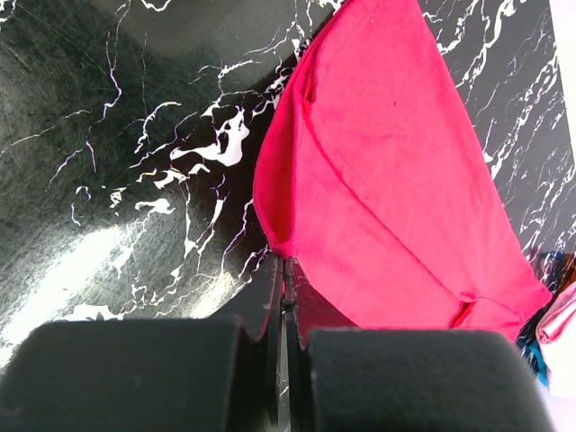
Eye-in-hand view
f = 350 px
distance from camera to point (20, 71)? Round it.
I'd estimate 17 centimeters.

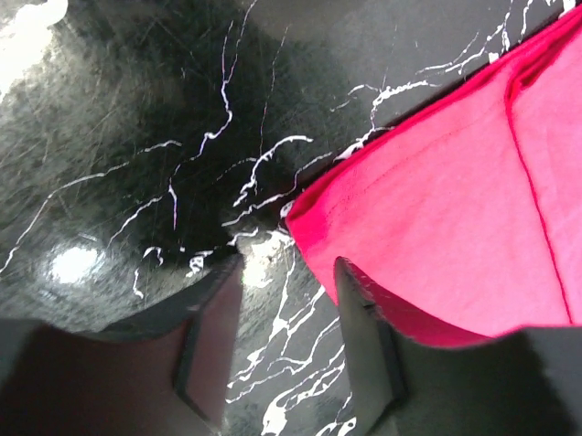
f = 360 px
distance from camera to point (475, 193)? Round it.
I'd estimate 19 centimeters.

